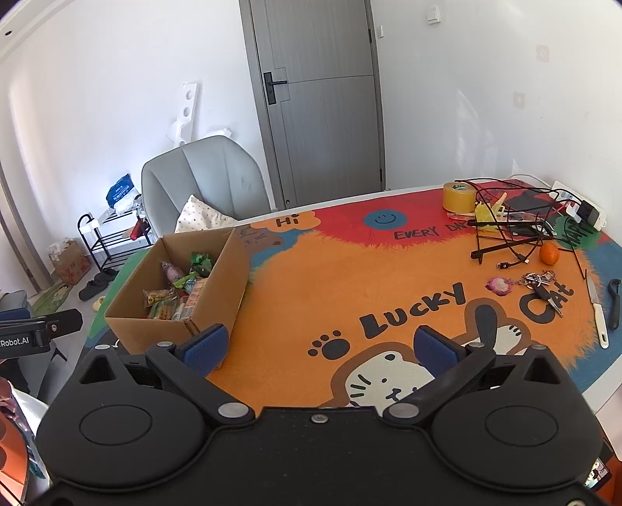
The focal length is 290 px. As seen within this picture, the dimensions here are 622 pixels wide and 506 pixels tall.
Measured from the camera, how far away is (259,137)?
1833mm

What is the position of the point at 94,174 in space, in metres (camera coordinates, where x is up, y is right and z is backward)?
(0.630, -1.740, -1.674)

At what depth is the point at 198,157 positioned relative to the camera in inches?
38.38

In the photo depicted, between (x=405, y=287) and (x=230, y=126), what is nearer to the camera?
(x=405, y=287)

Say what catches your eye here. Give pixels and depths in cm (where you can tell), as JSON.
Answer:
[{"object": "yellow tape roll", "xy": [459, 196], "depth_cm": 56.7}, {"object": "knife", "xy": [596, 310]}]

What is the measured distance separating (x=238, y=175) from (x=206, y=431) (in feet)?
3.527

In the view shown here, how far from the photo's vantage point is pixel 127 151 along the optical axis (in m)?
1.663

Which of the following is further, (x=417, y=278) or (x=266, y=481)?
(x=417, y=278)

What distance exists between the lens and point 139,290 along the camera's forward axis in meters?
0.380

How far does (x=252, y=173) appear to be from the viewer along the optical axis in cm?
102.5

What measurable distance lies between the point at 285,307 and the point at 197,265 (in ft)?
0.521

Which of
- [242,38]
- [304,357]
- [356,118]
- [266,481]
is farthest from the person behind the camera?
[356,118]

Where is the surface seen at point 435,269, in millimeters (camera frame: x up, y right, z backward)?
(-21, 190, -451)

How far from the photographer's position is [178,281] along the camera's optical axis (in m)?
0.423

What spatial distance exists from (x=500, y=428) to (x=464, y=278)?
42.4cm

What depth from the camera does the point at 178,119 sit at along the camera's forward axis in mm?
1592

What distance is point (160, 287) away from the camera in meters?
0.433

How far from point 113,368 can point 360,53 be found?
6.936ft
